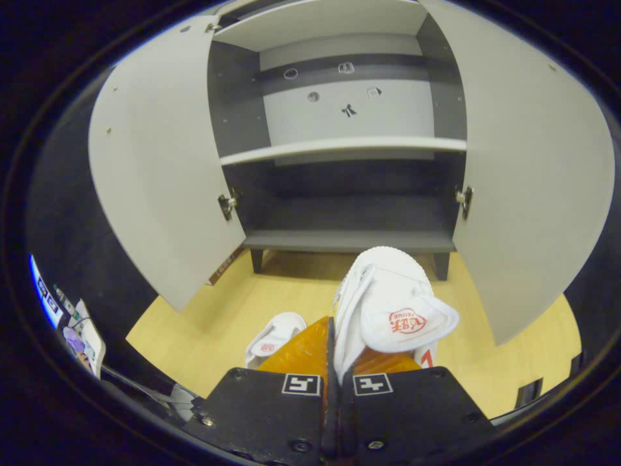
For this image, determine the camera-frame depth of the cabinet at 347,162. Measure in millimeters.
599 millimeters
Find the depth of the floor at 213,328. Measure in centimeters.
38.9 centimeters
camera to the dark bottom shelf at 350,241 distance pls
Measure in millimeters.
410 millimeters
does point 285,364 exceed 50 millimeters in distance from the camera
Yes
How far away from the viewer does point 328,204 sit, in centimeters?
59.0 centimeters
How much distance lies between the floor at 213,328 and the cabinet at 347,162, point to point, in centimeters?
63.2 centimeters
